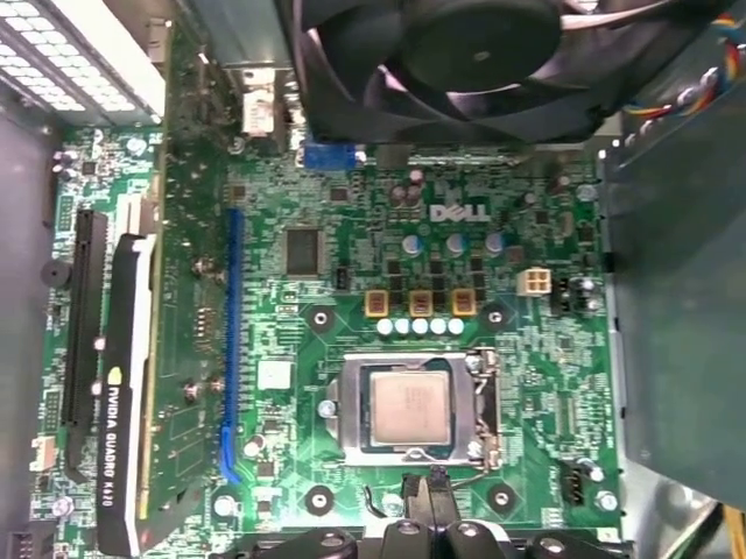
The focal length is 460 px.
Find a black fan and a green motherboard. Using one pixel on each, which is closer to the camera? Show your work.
Black fan: pixel (392, 70), depth ≈ 12.4 cm
Green motherboard: pixel (417, 325), depth ≈ 19.2 cm
Compare the depths: 12.4 < 19.2
Closer to the camera: black fan
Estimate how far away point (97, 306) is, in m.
0.194
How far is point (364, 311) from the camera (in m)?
0.197
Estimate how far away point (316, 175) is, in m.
0.203
